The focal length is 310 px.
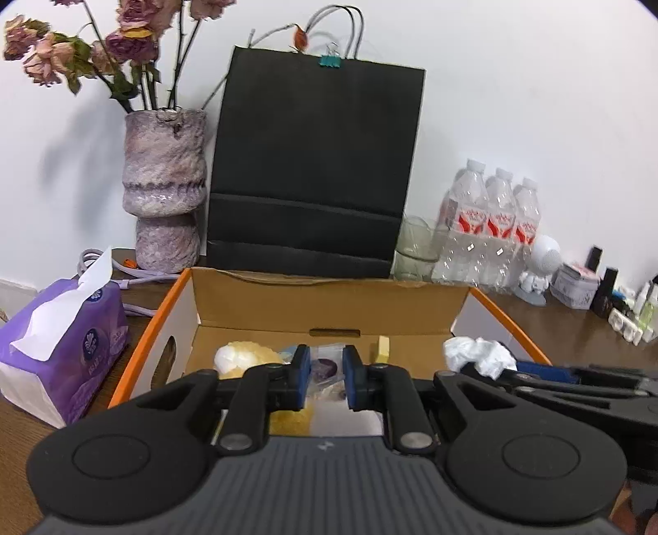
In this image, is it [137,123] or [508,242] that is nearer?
[137,123]

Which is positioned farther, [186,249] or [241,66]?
[186,249]

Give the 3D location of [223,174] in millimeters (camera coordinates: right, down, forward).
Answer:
(-130, -128, 357)

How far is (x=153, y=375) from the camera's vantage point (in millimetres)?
186

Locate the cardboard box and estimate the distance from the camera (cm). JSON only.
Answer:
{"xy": [329, 296], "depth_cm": 32.4}

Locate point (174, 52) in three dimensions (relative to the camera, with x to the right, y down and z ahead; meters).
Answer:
(-0.256, -0.374, 0.365)

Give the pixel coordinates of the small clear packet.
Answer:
(325, 366)

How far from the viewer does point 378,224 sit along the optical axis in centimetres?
39.0

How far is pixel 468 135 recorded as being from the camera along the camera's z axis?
1.467 feet

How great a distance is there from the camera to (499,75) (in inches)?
15.51

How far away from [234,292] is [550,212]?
2.014 ft

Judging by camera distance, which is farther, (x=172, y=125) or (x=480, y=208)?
(x=480, y=208)

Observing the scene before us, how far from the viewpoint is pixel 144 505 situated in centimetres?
3.4

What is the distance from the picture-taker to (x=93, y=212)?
475 mm

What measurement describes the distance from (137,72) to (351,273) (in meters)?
0.399

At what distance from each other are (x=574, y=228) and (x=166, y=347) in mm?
767

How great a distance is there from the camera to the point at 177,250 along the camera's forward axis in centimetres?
41.3

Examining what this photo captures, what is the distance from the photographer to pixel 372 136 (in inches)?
13.71

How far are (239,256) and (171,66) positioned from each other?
0.354 metres
